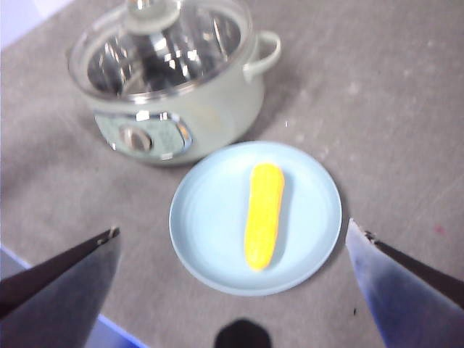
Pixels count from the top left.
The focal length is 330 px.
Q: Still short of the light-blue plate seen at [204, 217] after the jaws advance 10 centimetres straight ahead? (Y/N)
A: Y
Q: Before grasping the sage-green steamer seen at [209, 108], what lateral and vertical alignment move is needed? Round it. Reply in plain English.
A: Move 3 centimetres left and 1 centimetre up to align with the sage-green steamer.
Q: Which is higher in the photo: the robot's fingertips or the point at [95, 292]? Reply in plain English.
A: In the photo, the robot's fingertips appear higher than the point at [95, 292].
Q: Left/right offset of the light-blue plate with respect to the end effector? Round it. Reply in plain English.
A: I'd say 4 centimetres left.
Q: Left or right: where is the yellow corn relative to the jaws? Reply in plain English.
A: The yellow corn? right.
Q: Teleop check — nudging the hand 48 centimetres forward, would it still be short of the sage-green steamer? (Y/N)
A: N
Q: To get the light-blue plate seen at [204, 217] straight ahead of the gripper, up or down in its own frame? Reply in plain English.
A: For pointing at the light-blue plate seen at [204, 217], the required vertical shift in the gripper's own frame is down.
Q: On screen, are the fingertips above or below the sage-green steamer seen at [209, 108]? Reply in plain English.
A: In the 2D image, the fingertips are below the sage-green steamer seen at [209, 108].
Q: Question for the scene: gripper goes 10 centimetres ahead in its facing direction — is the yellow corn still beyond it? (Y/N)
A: Y
